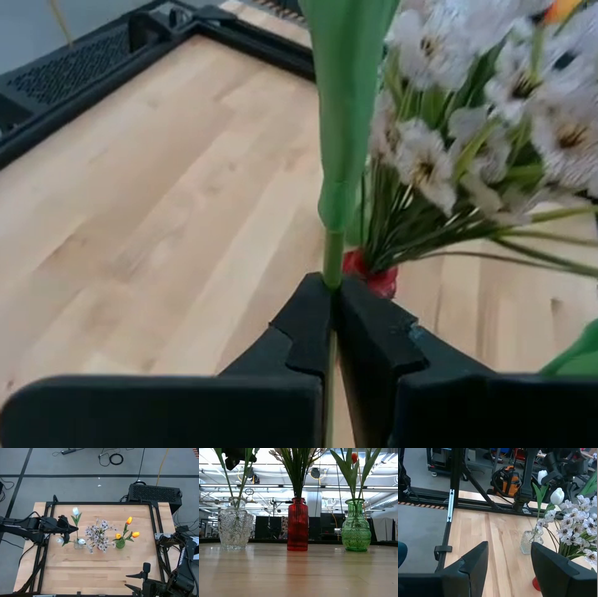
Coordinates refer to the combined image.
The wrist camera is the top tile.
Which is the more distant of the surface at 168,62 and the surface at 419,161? the surface at 168,62
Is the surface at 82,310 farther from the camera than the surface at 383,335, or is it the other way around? the surface at 82,310
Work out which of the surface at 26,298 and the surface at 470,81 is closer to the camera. the surface at 470,81
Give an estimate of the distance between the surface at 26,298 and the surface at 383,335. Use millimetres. 384 millimeters
